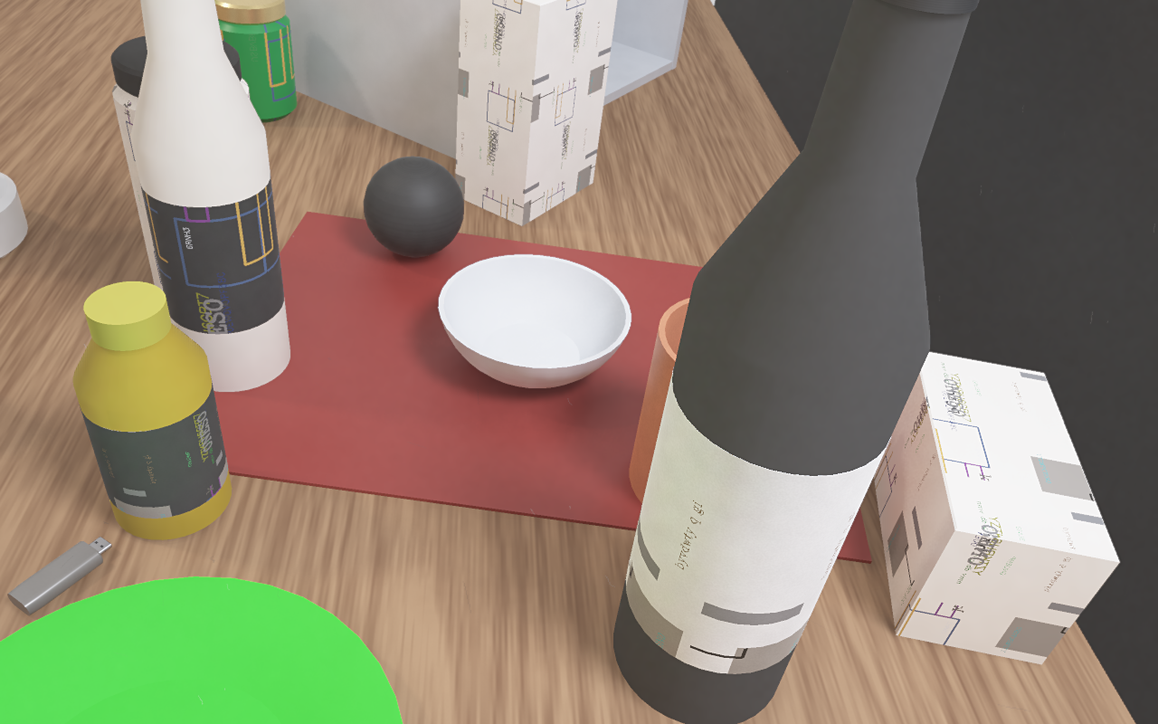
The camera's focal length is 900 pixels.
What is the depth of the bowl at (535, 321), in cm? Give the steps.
Real size ≈ 11.0 cm
Edges: (441, 321), (630, 321)
Size in pixels = 630 - 441 = 189 px
Distance from the camera = focal length × real size / size in pixels = 900 × 11.0 / 189 = 52.4 cm
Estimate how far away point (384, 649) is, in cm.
38.4
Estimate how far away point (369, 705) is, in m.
0.35
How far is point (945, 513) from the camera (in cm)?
38.6
